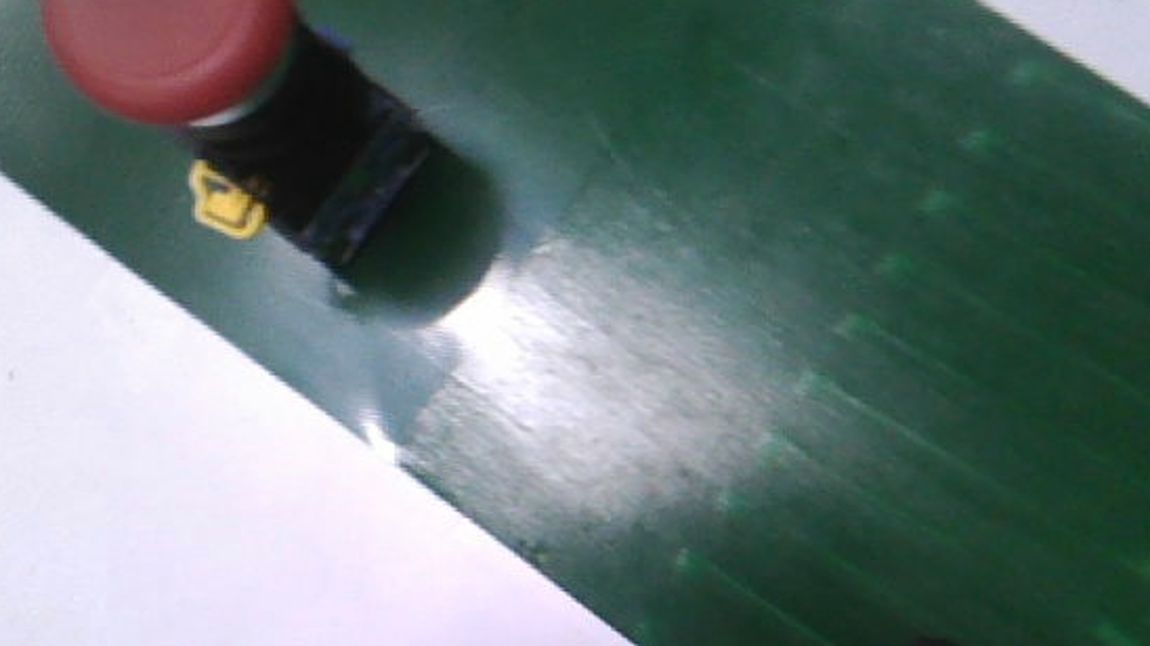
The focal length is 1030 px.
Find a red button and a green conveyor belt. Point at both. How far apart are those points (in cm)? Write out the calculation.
Red button: pixel (164, 47), depth: about 15.4 cm
Green conveyor belt: pixel (844, 359), depth: about 21.0 cm
Offset in the image plane: about 12.3 cm
Depth offset = 21.0 - 15.4 = 5.6 cm
Distance = sqrt(offset in the image plane^2 + depth offset^2) = sqrt(12.3^2 + 5.6^2) = 13.5 cm
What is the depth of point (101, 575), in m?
0.305
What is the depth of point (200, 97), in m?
0.156
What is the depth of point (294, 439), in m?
0.299
